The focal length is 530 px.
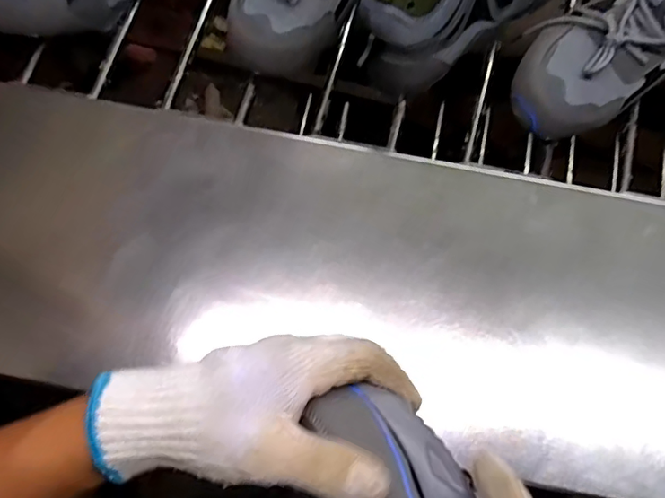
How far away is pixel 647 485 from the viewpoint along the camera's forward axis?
13.25 inches

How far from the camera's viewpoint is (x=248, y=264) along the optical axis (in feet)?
1.412

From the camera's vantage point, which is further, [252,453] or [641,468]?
[641,468]

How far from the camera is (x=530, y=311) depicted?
392 mm

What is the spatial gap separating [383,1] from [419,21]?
3.6 cm

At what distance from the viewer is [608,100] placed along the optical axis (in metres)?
0.441

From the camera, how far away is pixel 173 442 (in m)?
0.272

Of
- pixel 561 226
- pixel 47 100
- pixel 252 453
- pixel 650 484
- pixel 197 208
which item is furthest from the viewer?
pixel 47 100

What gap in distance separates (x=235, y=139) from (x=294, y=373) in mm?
245

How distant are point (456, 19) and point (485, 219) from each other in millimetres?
167

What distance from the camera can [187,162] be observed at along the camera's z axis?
466 millimetres

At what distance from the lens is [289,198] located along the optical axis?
1.444ft

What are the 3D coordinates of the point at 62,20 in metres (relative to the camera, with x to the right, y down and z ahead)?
(-0.241, -0.204, 0.527)

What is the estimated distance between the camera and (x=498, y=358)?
0.378 metres

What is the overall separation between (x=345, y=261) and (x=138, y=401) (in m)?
0.191

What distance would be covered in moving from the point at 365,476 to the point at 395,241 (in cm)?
20.7

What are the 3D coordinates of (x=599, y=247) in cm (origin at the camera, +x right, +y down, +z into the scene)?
(21.1, -0.1, 40.2)

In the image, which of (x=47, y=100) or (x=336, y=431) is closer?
(x=336, y=431)

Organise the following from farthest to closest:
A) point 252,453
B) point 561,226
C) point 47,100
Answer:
1. point 47,100
2. point 561,226
3. point 252,453

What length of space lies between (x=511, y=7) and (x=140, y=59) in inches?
21.16

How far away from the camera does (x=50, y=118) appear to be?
0.494 m

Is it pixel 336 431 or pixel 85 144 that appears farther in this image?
pixel 85 144

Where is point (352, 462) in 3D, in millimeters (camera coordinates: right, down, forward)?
(10, 106, 256)
